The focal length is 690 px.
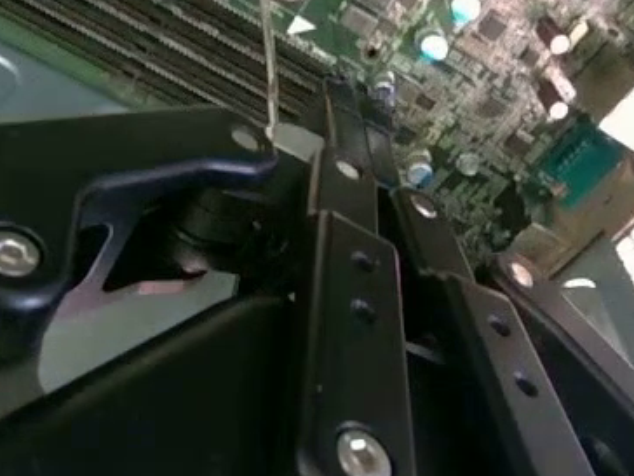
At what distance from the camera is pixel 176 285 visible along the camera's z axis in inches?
4.30

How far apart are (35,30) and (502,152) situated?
15.5cm

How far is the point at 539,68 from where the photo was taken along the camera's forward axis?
0.21 metres

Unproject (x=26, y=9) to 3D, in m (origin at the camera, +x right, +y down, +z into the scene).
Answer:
(-0.088, -0.069, 0.200)

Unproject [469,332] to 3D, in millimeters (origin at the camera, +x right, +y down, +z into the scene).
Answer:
(19, 12, 91)

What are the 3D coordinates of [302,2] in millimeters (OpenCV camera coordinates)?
(-4, -70, 199)

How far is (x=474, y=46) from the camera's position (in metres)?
0.21

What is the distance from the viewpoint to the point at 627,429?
9.7cm

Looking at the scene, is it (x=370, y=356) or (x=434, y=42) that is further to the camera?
(x=434, y=42)

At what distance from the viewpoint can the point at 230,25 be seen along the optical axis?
0.665 feet

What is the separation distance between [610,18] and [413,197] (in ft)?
0.39

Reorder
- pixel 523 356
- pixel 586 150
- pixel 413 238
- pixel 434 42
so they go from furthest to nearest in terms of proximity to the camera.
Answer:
pixel 586 150 → pixel 434 42 → pixel 413 238 → pixel 523 356

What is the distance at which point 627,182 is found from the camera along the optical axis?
0.692 ft

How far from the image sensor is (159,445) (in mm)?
64

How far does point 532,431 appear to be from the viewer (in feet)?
0.26

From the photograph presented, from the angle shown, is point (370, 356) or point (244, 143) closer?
point (370, 356)

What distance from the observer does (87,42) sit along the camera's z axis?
20.6 cm

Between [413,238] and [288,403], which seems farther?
[413,238]

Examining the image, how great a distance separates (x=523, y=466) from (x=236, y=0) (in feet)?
0.53

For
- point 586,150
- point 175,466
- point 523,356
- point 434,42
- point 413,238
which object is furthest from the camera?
point 586,150

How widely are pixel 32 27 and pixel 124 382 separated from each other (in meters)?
0.17

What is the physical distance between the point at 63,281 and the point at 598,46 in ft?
0.61
